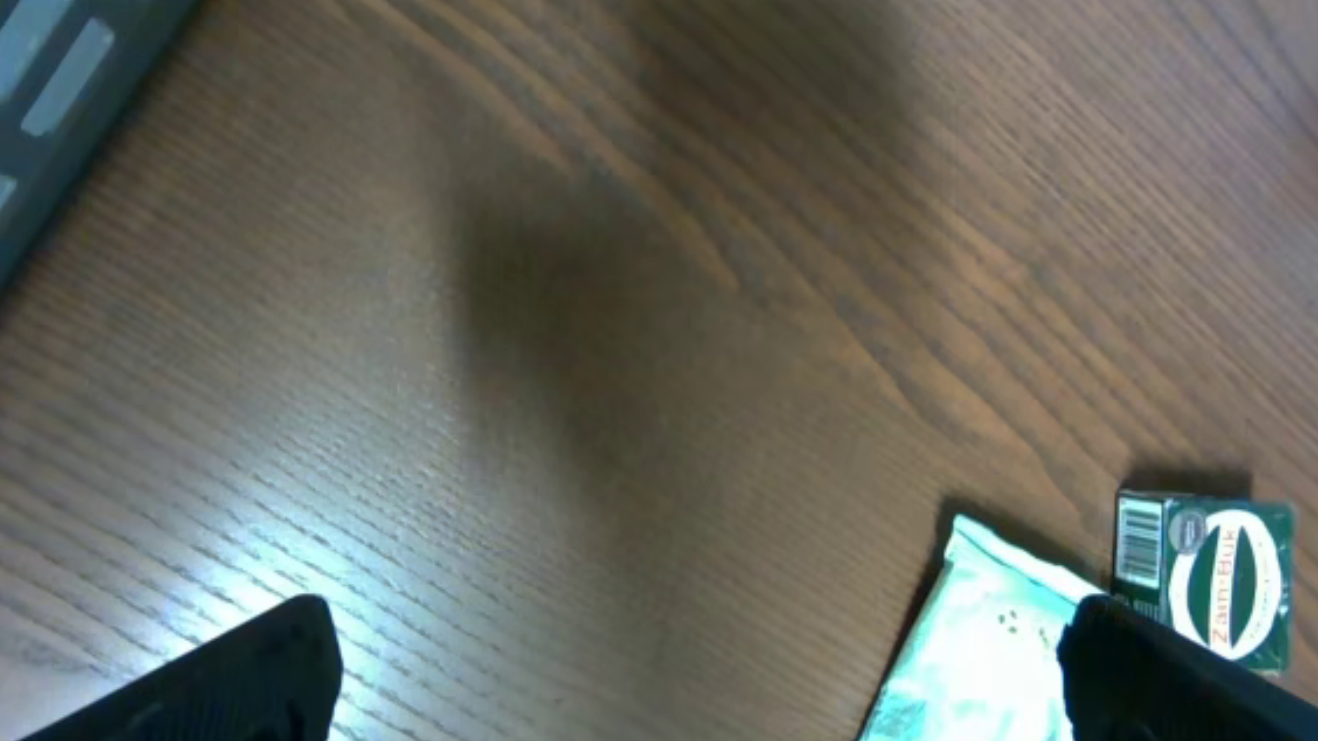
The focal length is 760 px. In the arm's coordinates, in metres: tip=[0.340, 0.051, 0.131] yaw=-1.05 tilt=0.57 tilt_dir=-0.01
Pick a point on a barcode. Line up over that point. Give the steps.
Barcode: pixel (1136, 569)
Spot straight below the gripper: (546, 494)
Offset right in the picture ≈ 0.213 m
Offset up in the picture ≈ -0.032 m
Picture right, in the arm's axes = (cos(yaw), sin(yaw)) = (cos(-1.05), sin(-1.05)) = (0.498, -0.867)
Picture up, in the arm's axes = (-sin(yaw), cos(yaw)) = (0.867, 0.498)
Move = offset right × picture right + offset up × picture up = 0.213 × (0.498, -0.867) + (-0.032) × (0.867, 0.498) = (0.078, -0.201) m
New position = tip + move = (0.340, 0.051) + (0.078, -0.201) = (0.418, -0.150) m
Length of the move = √(0.078² + (-0.201)²) = 0.216 m
Lined up before moving (within 0.02 m)? 0.216 ≥ 0.02, so no
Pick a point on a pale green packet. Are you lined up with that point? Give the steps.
Pale green packet: pixel (970, 730)
Spot straight below the gripper: (546, 494)
Offset right in the picture ≈ 0.130 m
Offset up in the picture ≈ -0.076 m
Picture right, in the arm's axes = (cos(yaw), sin(yaw)) = (cos(-1.05), sin(-1.05)) = (0.498, -0.867)
Picture up, in the arm's axes = (-sin(yaw), cos(yaw)) = (0.867, 0.498)
Move = offset right × picture right + offset up × picture up = 0.130 × (0.498, -0.867) + (-0.076) × (0.867, 0.498) = (-0.001, -0.151) m
New position = tip + move = (0.340, 0.051) + (-0.001, -0.151) = (0.339, -0.100) m
Length of the move = √((-0.001)² + (-0.151)²) = 0.151 m
Lined up (within 0.02 m)? 0.151 ≥ 0.02, so no
